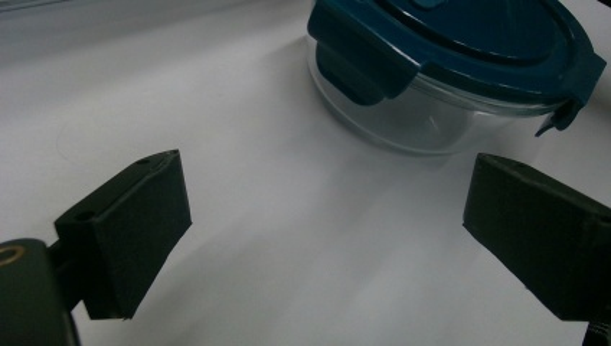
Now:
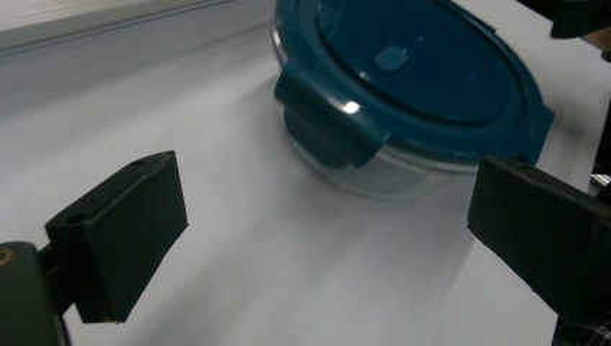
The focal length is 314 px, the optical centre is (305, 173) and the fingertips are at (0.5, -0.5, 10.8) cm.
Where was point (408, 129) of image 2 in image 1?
[448, 60]
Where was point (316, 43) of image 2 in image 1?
out of view
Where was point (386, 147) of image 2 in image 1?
[424, 77]
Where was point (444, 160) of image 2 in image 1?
[487, 93]
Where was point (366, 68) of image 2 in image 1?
[404, 4]
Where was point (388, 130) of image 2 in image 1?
[427, 57]
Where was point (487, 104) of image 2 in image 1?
[531, 44]
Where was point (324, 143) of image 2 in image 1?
[356, 73]
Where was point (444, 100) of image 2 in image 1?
[485, 35]
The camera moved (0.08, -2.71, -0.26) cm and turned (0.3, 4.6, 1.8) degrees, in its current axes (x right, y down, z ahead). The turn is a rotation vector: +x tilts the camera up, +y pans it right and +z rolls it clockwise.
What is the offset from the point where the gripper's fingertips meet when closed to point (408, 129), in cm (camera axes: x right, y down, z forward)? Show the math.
Match in image 1: (448, 60)
Lens distortion: small
Without the rotation = (448, 60) rotated by (-0.3, -4.6, -1.8) degrees = (415, 62)
Shift in y = 62 - 129 = -67 px
Pixels from centre = 62 - 173 = -111 px
Depth = (focal length * move down - pixels from centre * move ahead) / shift = (314 * (-2.71) - (-111) * (-0.26)) / (-67) = (-850.94 - 28.86) / (-67) = -879.8 / (-67) = 13.1 cm
Right of the camera = (x - centre x) * depth / focal length = (408 - 305) * 13.1 / 314 = 4.3 cm
Down from the camera = (y - centre y) * depth / focal length = (129 - 173) * 13.1 / 314 = -1.8 cm
From the fingertips = (right, down, depth) - fingertips = (4.3, -1.8, 13.1) - (0.5, -0.5, 10.8) = (3.8, -1.3, 2.3) cm
Between the fingers? no
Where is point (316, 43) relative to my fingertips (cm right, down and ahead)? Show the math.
Match in image 1: out of view, so can't triangulate
Estimated depth ~ 13.6 cm
Right of the camera = (x - centre x) * depth / focal length = (316 - 305) * 13.6 / 314 = 0.5 cm
Down from the camera = (y - centre y) * depth / focal length = (43 - 173) * 13.6 / 314 = -5.6 cm
From the fingertips = (right, down, depth) - fingertips = (0.5, -5.6, 13.6) - (0.5, -0.5, 10.8) = (0.0, -5.1, 2.8) cm
Between the fingers? no
